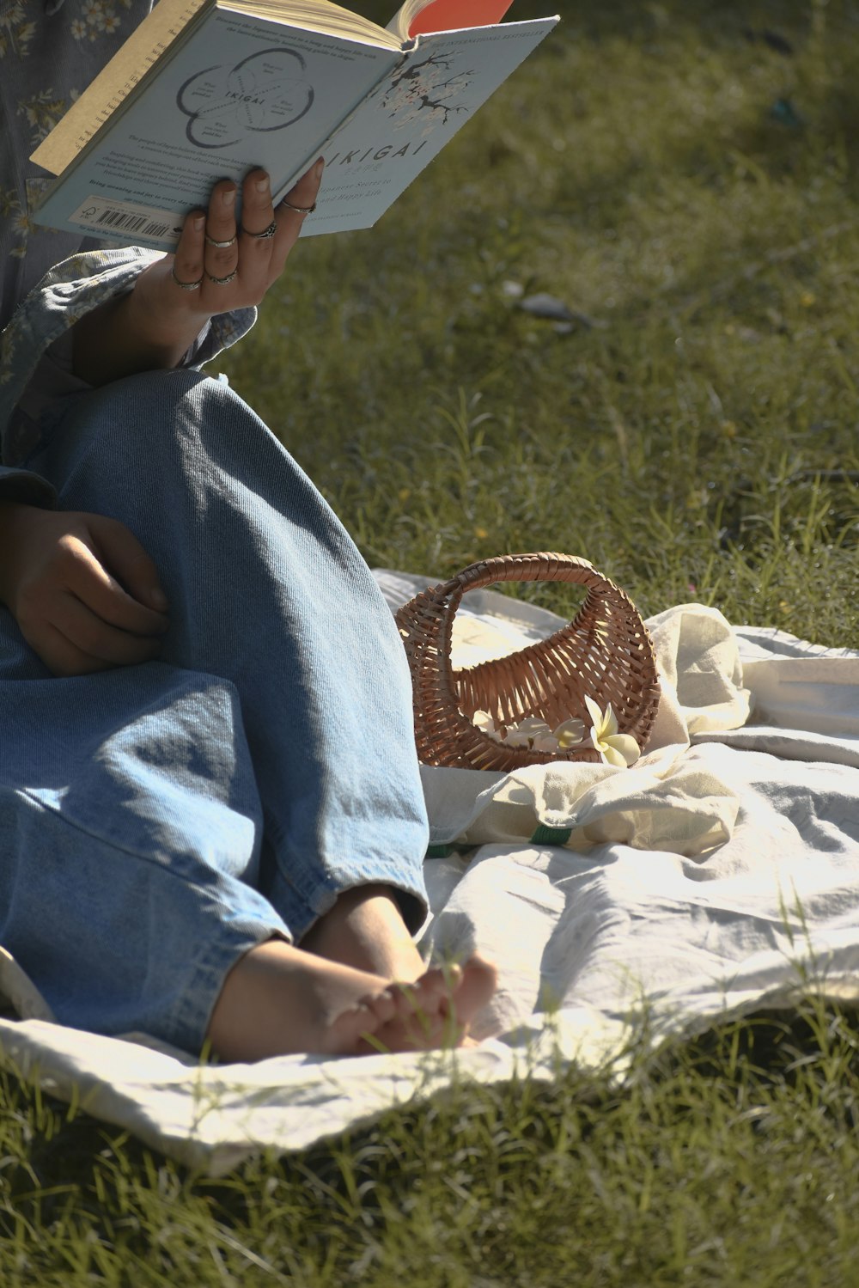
Report the depth value at the wicker basket at 531,670.
A. 242 centimetres
B. 60 centimetres
C. 95 centimetres
D. 152 centimetres
=> D. 152 centimetres
Can you tell how far the surface at 243,57 is from the camera?
A. 69 centimetres
B. 169 centimetres
C. 266 centimetres
D. 108 centimetres
=> D. 108 centimetres
depth check: the surface at 161,477 vs the surface at 520,539, which is farther
A. the surface at 520,539
B. the surface at 161,477
=> A. the surface at 520,539
For this image, determine the depth of the surface at 67,143.
A. 26 centimetres
B. 110 centimetres
C. 230 centimetres
D. 53 centimetres
=> B. 110 centimetres
